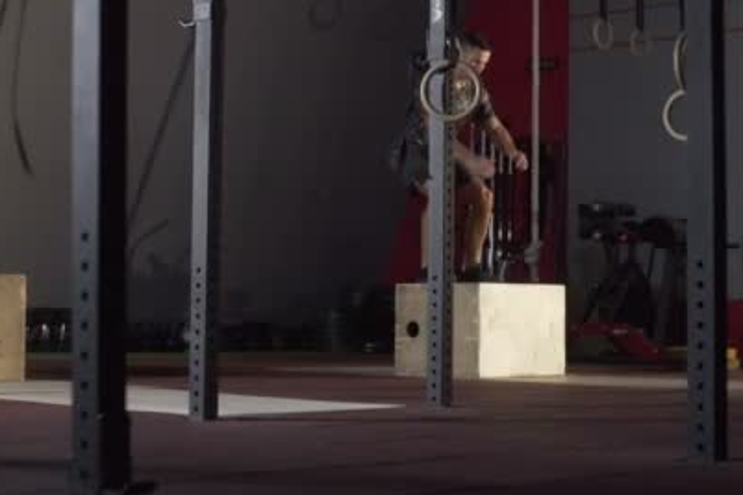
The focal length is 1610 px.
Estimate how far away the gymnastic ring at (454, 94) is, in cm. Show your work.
Edges: (417, 91), (483, 91)
Real span ≈ 19.3 cm
Apparent span = 483 - 417 = 66 px
Depth = focal length * real span / apparent span = 1610 * 19.3 / 66 = 470.8 cm
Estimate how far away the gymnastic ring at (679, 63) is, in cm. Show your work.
Edges: (679, 33), (678, 88)
Real span ≈ 15.8 cm
Apparent span = sqrt((679 - 678)^2 + (88 - 33)^2) = 55 px
Depth = focal length * real span / apparent span = 1610 * 15.8 / 55 = 462.5 cm
